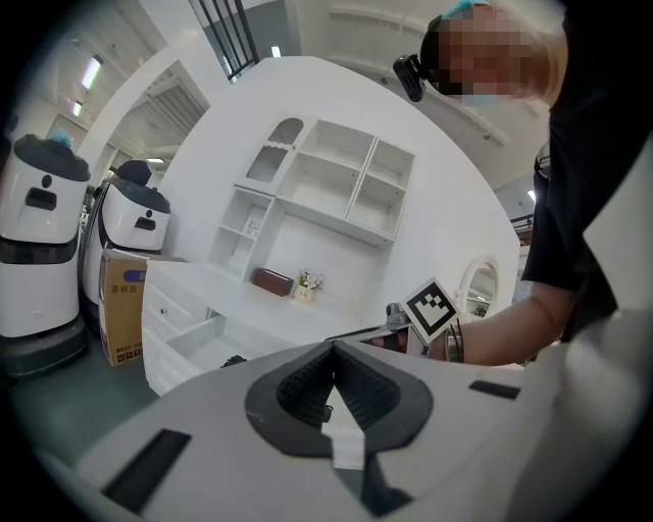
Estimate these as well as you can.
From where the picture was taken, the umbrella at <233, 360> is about 30.7 cm away.
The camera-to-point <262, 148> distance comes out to 80.0 cm.
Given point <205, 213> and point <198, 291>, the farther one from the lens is point <205, 213>.
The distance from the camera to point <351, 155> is 104.7 cm.
